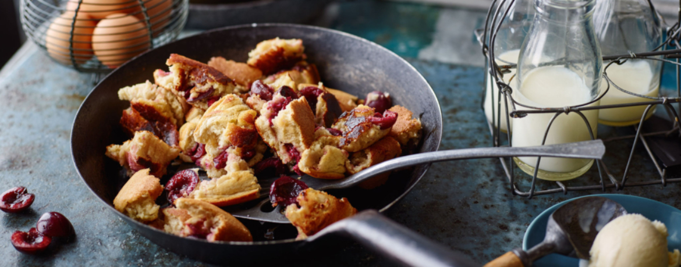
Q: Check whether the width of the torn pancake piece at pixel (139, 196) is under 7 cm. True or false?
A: True
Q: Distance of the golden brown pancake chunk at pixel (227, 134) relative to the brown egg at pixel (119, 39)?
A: Approx. 21.7 cm
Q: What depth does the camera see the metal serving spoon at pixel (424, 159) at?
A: Approx. 36.1 cm
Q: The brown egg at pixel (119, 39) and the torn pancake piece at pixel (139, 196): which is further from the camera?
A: The brown egg
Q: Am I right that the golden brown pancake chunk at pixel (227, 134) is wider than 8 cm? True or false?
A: False
